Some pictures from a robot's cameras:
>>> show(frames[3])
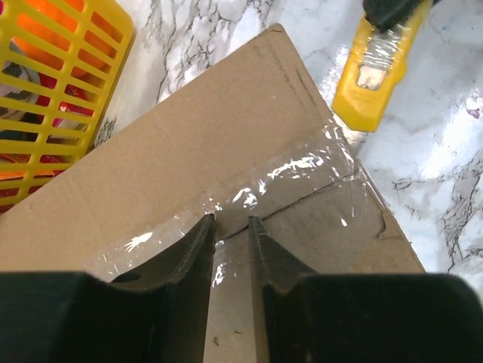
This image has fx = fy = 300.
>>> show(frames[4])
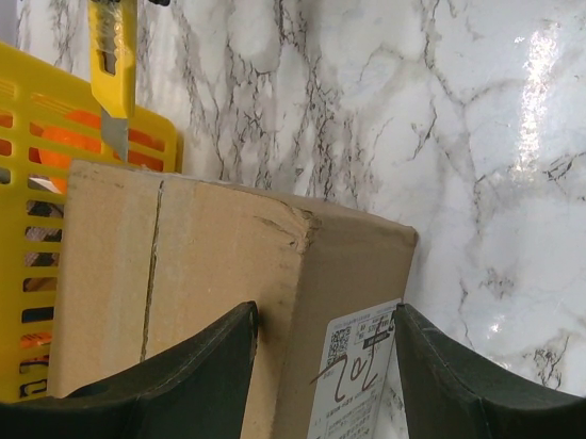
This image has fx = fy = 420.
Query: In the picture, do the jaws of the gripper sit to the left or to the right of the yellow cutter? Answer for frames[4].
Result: Right.
